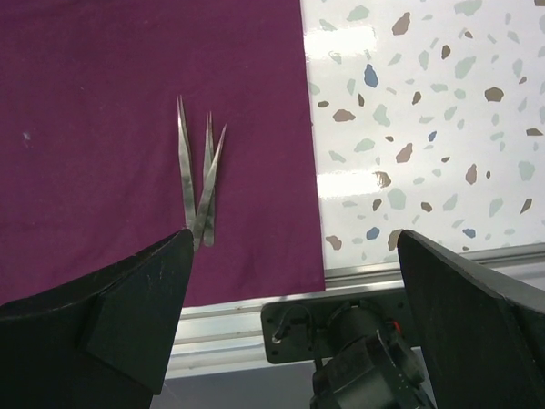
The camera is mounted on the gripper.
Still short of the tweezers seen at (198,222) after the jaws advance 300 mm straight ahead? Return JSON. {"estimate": false}
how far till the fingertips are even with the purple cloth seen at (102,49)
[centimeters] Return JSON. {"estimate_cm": 21.7}
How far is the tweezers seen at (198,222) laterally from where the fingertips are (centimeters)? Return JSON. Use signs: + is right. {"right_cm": -9.7}
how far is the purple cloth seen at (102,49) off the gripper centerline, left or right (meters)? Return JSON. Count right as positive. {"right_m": -0.172}
